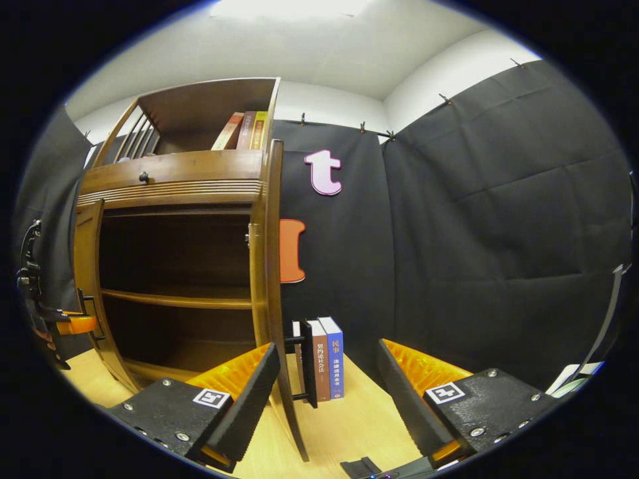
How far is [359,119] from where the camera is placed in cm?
196.6

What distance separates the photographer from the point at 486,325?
54.9cm

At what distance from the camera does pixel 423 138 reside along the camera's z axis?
94.6 cm

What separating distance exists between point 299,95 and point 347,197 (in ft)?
5.956

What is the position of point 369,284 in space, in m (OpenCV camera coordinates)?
(0.256, 0.259, 1.040)

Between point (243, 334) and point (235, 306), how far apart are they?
17.16 inches

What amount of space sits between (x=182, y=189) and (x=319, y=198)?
745mm

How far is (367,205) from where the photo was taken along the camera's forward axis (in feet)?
3.640

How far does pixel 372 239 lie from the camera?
1.081 m

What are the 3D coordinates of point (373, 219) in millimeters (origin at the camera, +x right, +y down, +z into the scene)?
(288, -119, 1101)

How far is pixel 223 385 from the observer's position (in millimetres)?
77

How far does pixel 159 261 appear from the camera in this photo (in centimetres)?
67.6

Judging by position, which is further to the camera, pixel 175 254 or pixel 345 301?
pixel 345 301

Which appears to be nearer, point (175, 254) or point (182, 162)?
point (182, 162)

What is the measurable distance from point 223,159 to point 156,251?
56.6 cm

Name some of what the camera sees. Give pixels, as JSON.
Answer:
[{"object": "light wooden floor", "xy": [358, 419]}]

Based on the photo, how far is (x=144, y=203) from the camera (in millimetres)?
359

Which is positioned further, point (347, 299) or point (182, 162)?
point (347, 299)
